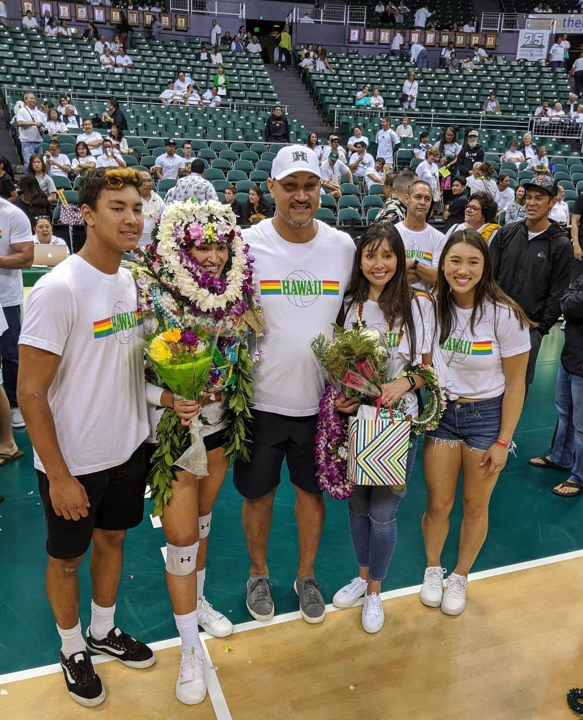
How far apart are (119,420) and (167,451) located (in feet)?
0.70

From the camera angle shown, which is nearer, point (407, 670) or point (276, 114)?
point (407, 670)

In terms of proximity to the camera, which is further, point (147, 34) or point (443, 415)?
point (147, 34)

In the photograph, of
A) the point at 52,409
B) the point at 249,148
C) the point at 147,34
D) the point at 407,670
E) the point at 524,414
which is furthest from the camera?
the point at 147,34

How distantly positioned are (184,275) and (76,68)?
14502 millimetres

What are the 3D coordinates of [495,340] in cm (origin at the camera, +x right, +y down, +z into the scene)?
(87, -8, 245)

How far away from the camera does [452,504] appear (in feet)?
8.70

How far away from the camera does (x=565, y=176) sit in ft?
42.1

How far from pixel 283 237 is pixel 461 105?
16461 mm

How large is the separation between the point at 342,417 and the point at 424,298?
2.03 feet

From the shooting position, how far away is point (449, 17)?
74.4 ft

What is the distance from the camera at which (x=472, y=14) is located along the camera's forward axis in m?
23.0

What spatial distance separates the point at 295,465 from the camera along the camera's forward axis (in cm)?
252

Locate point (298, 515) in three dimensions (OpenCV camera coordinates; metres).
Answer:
(0.03, 0.71, 2.64)

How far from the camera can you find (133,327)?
6.73 feet

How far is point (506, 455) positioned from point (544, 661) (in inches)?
33.5

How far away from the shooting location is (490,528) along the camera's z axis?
335 cm

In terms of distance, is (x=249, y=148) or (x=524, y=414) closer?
(x=524, y=414)

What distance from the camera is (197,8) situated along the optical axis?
19719 millimetres

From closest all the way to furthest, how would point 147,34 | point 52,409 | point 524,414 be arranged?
point 52,409 < point 524,414 < point 147,34

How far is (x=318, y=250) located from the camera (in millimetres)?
2359

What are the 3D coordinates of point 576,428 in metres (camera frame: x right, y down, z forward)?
(1.82, 0.44, 3.66)

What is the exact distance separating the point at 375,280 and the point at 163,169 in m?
8.73
